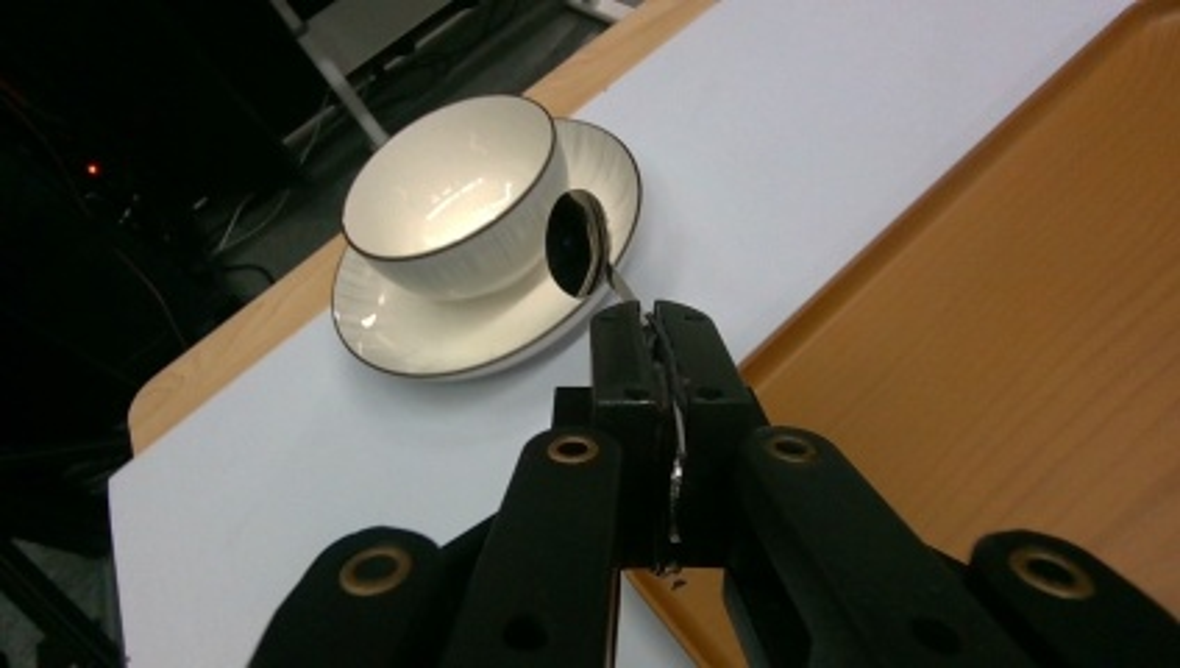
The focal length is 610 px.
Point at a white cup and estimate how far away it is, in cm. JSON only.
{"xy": [457, 187], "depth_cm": 34.0}
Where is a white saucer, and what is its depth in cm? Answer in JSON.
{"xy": [432, 340], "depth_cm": 31.9}
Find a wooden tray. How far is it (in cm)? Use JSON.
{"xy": [978, 360], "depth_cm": 22.6}
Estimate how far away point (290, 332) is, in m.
0.413
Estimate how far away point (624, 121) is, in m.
0.386
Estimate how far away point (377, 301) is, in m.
0.336
